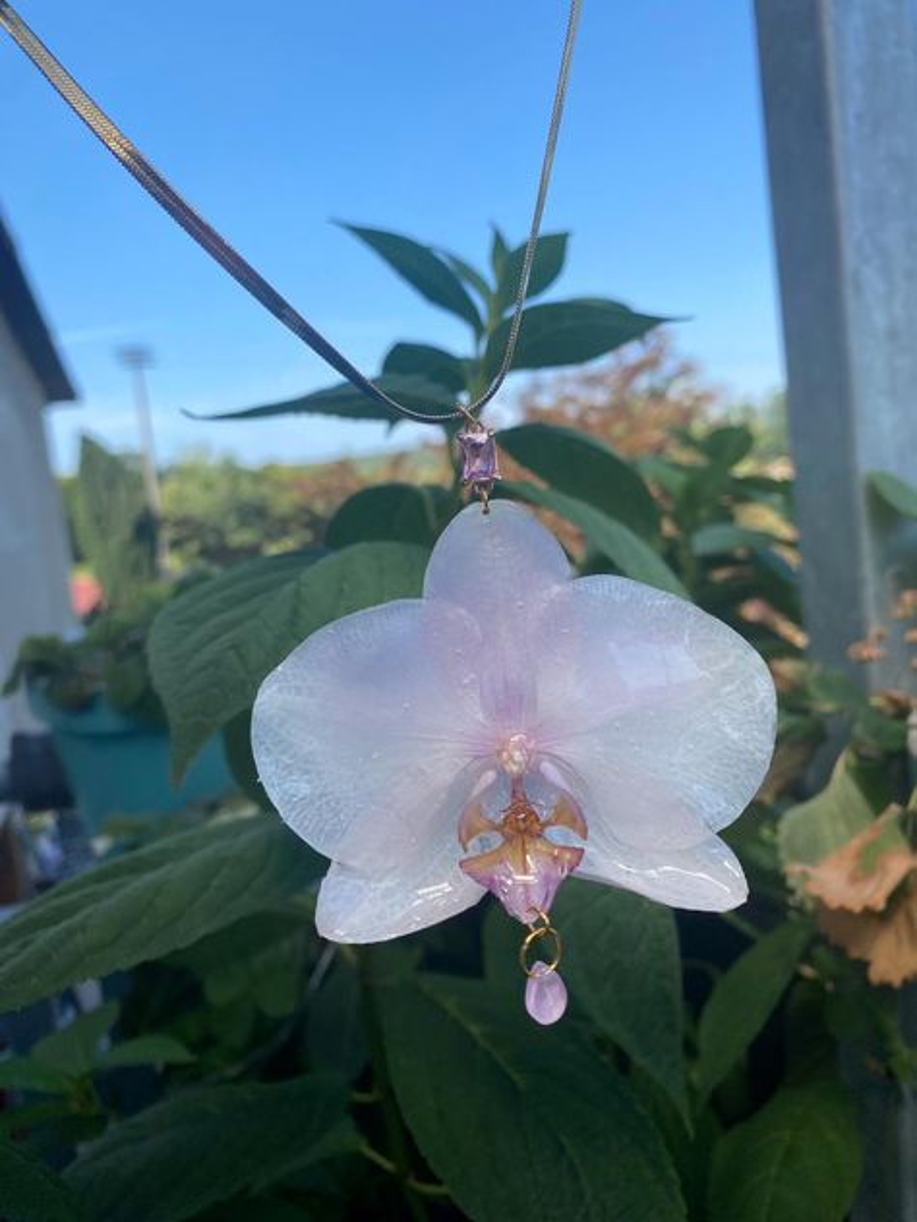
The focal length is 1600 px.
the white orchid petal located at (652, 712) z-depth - 27.0 cm
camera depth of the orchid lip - 26.4 cm
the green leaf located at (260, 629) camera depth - 33.9 cm
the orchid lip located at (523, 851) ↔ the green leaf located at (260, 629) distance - 9.8 cm
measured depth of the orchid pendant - 26.9 cm
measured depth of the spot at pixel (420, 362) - 42.7 cm
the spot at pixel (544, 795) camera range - 27.5 cm
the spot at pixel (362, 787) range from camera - 27.0 cm
